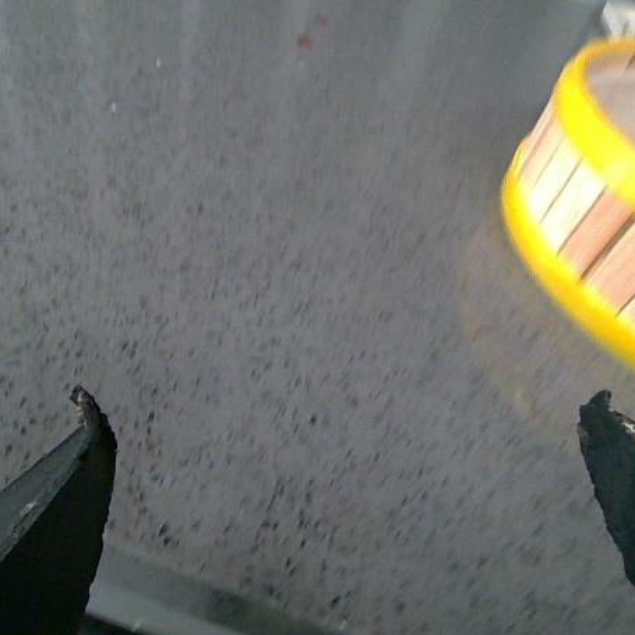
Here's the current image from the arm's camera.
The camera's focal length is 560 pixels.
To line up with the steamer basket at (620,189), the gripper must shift right.
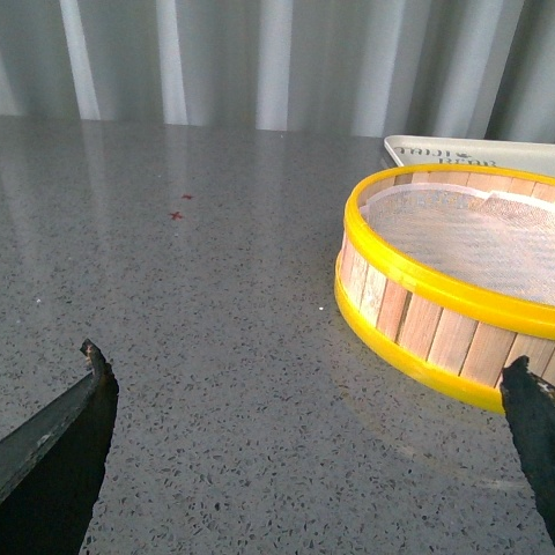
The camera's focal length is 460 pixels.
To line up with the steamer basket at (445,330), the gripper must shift right.
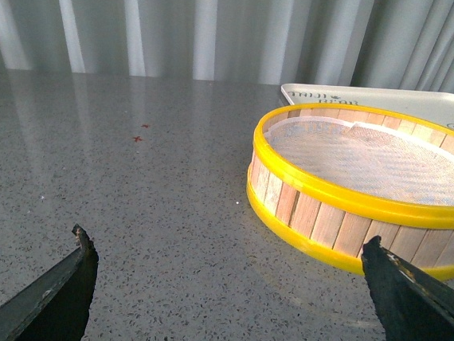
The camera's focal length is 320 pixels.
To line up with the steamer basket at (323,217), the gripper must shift right.
